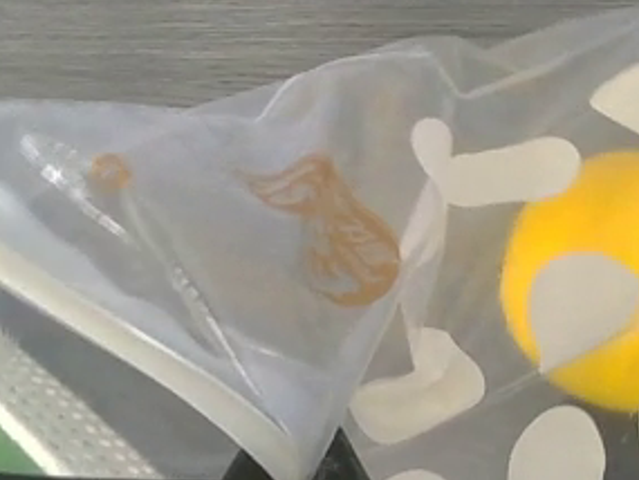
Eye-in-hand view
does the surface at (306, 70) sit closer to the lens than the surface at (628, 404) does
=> no
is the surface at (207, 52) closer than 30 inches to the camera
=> yes
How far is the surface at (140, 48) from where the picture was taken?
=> 18.3 inches
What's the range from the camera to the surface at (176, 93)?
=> 17.7 inches
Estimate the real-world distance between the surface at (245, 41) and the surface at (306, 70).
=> 1.5 inches
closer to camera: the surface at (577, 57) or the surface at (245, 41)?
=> the surface at (577, 57)
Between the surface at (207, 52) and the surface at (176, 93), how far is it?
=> 1.0 inches
